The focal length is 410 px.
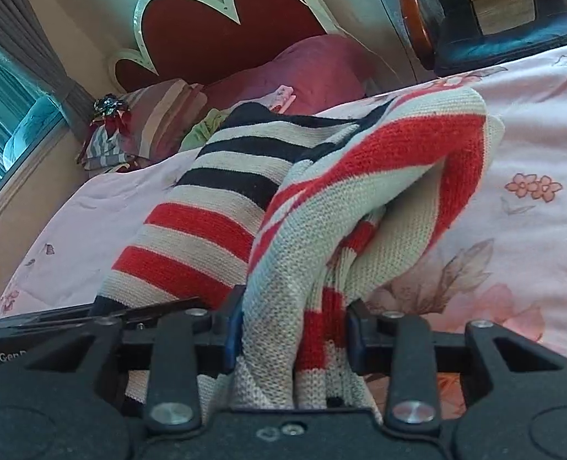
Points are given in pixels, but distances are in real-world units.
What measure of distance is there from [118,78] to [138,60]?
0.846 ft

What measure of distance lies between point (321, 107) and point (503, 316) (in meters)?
1.28

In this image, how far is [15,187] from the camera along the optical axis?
184.7 cm

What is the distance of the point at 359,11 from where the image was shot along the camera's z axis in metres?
1.49

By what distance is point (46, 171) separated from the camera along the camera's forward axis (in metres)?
1.96

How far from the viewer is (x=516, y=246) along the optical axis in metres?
0.21

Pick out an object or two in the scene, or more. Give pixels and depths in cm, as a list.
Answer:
- red scalloped headboard [228,24]: 169.5 cm

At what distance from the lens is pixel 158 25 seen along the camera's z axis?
182.1 centimetres

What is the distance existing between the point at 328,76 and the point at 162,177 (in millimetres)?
979

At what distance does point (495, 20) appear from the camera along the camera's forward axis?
980 mm

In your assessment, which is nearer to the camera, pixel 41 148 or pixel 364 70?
pixel 364 70

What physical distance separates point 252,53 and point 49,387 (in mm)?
1915

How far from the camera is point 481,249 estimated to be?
0.22 m

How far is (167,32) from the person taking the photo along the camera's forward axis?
6.045 feet

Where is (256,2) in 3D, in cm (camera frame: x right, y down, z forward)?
(-12.2, -96.7, 155.8)

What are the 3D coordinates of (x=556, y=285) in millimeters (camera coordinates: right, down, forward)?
(143, 32, 180)

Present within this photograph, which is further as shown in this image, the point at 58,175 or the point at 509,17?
the point at 58,175

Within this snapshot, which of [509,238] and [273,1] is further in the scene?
[273,1]
